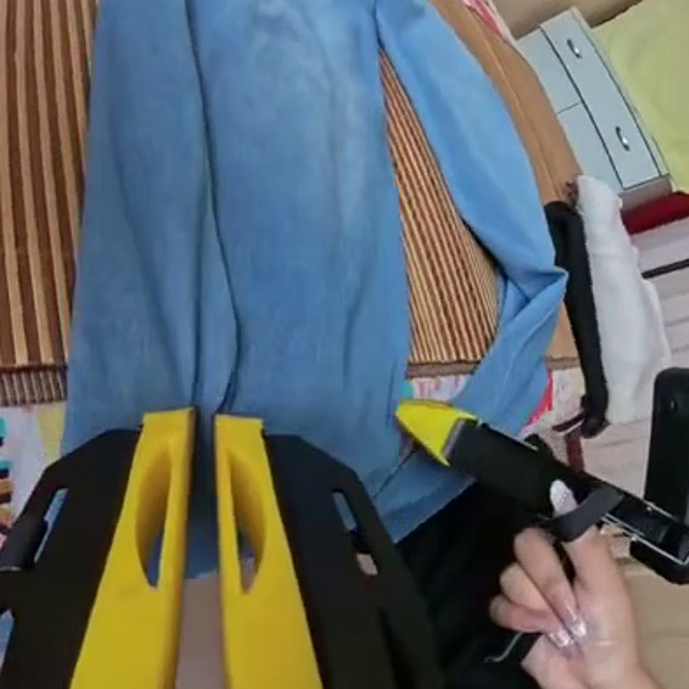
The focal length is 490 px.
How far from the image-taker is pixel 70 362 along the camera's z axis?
0.720 feet

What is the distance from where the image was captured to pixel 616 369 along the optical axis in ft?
3.20

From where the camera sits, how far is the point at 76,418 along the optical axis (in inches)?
8.52

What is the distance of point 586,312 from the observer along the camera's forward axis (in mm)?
991

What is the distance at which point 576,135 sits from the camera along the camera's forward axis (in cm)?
288.5

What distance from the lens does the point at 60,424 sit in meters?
0.22
